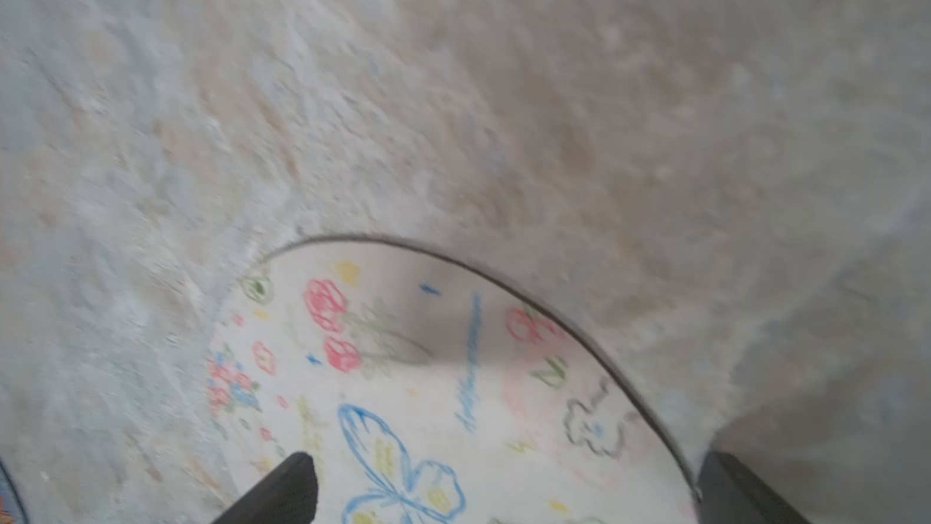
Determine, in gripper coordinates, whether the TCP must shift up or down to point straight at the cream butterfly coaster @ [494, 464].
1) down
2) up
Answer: 1)
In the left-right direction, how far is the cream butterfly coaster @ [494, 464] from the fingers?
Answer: 0.2 in left.
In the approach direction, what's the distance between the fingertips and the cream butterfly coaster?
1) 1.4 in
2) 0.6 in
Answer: 2)
